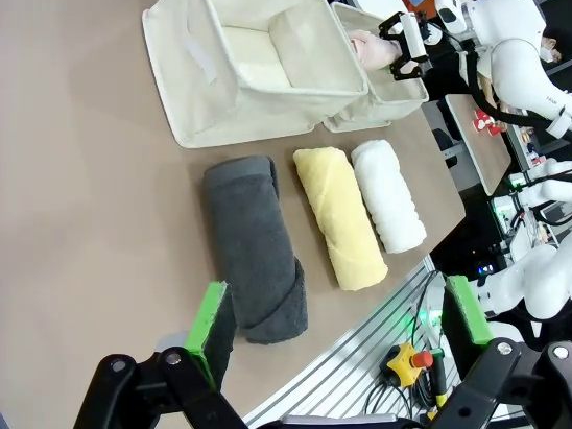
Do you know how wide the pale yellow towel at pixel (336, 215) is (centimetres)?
approximately 7.5 cm

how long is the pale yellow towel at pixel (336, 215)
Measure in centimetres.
approximately 21.4 cm

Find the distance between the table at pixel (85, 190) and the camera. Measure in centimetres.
approximately 32.1 cm

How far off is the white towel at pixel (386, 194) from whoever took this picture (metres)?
approximately 0.662 m

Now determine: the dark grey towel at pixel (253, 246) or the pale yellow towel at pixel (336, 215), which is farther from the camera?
the pale yellow towel

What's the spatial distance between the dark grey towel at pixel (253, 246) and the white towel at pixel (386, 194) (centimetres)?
approximately 33.0 cm

